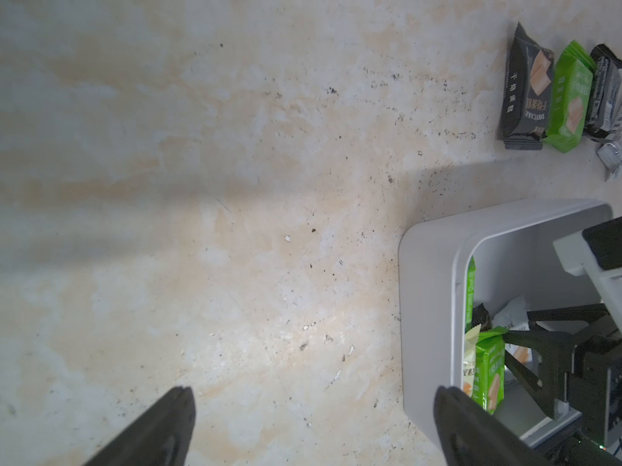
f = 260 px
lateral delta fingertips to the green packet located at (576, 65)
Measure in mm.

Right 251mm

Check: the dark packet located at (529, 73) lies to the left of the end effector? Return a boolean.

False

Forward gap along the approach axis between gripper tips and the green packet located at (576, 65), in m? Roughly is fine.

About 0.22m

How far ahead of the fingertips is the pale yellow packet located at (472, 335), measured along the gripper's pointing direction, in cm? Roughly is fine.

About 10cm

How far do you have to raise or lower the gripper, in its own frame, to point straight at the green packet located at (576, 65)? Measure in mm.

Up 113mm

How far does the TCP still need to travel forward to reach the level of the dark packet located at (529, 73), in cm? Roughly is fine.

About 19cm

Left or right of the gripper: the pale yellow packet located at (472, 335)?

Right

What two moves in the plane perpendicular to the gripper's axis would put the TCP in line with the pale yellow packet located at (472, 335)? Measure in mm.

Right 143mm, then down 78mm

